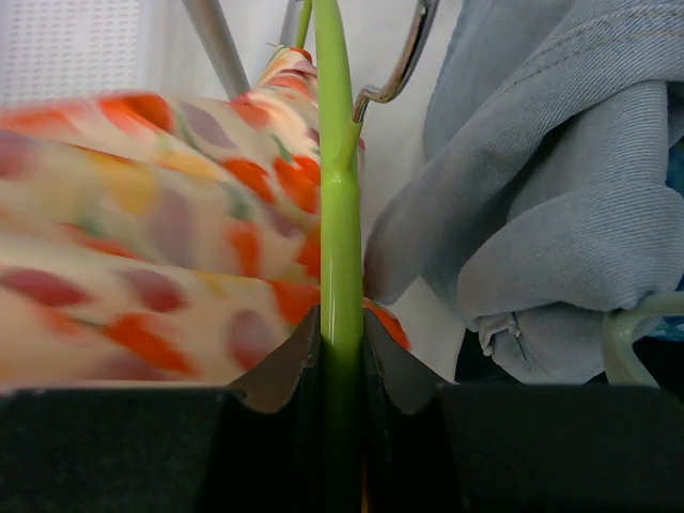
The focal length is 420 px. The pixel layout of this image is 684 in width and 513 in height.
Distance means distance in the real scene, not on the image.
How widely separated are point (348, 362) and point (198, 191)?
11.4cm

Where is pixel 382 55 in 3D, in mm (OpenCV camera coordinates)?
(41, -233, 472)

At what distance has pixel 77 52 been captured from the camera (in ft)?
1.566

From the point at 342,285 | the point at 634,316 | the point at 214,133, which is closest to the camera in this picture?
the point at 342,285

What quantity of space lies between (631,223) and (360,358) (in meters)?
0.099

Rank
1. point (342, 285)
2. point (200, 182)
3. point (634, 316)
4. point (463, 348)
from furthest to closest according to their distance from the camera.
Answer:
1. point (463, 348)
2. point (200, 182)
3. point (634, 316)
4. point (342, 285)

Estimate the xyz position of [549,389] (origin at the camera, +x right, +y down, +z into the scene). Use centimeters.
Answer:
(1.7, 1.1, 3.4)

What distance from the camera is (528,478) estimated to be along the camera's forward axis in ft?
0.098

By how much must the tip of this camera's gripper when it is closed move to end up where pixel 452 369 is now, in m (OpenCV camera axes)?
(0.107, 0.088, 0.265)

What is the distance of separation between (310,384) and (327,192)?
0.058 metres

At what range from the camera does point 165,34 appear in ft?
1.569

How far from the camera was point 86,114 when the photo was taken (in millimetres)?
176

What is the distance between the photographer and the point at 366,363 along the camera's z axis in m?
0.093

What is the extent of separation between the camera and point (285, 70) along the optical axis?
257 mm

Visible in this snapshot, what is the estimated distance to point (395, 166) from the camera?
0.450 meters

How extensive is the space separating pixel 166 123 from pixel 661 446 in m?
0.207

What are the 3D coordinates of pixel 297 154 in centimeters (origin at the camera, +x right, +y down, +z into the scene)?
(-2.7, -5.8, 22.8)

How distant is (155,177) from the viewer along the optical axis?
0.171m

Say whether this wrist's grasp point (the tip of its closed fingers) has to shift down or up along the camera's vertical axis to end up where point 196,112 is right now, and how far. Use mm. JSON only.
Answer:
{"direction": "up", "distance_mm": 92}

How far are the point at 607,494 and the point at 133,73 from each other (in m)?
0.562

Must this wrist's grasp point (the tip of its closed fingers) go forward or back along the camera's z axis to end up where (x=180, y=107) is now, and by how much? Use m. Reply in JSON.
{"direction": "forward", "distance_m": 0.050}

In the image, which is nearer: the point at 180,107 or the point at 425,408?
the point at 425,408

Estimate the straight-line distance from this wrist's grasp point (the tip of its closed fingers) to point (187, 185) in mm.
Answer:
90

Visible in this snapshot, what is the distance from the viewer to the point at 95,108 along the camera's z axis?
17.8 cm

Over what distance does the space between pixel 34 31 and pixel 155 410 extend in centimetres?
63.4

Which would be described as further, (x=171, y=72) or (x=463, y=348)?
(x=171, y=72)
